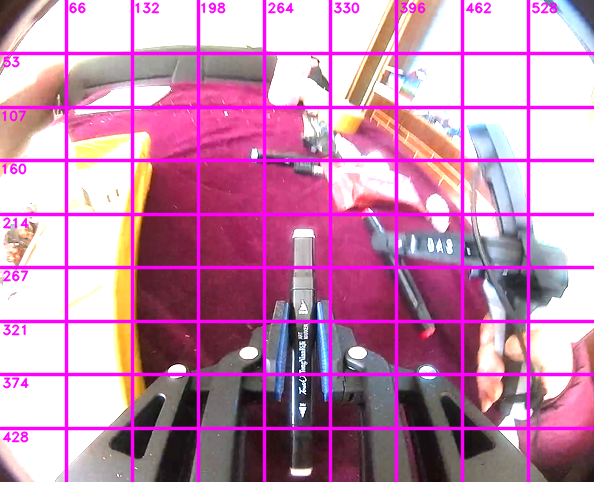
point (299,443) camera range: 8 centimeters
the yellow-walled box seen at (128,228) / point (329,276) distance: 16 centimeters
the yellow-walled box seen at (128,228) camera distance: 13 centimeters
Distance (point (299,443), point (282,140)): 38 centimeters
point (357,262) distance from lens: 22 centimeters
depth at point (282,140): 36 centimeters
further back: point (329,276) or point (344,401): Point (329,276)
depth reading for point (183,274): 16 centimeters
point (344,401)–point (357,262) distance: 17 centimeters
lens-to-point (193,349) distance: 12 centimeters
